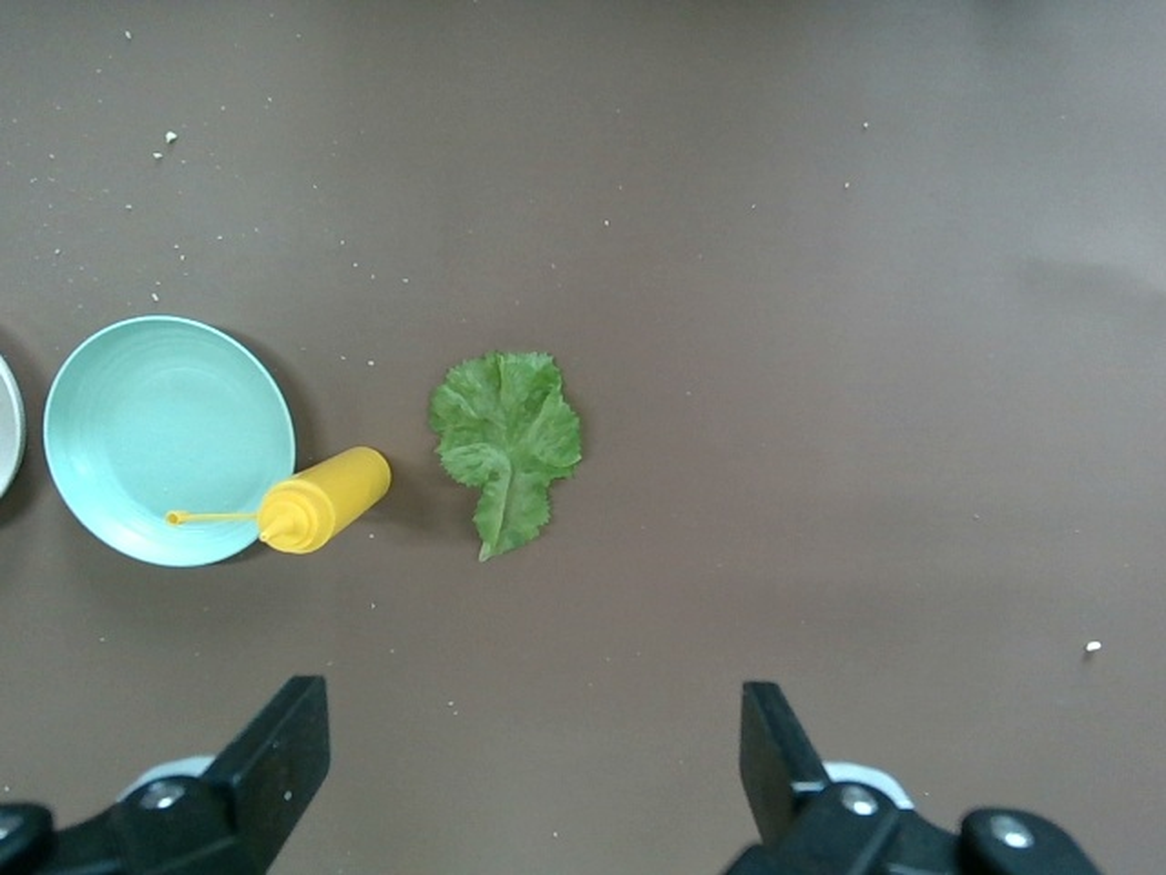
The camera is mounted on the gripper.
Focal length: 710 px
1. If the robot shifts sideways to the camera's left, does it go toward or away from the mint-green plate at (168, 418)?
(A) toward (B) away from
A
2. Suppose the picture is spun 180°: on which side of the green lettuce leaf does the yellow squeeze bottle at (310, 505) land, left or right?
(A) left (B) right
B
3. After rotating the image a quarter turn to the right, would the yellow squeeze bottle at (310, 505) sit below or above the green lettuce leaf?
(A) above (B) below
A
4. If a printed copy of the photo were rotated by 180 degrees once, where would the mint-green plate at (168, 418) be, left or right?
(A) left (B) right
B
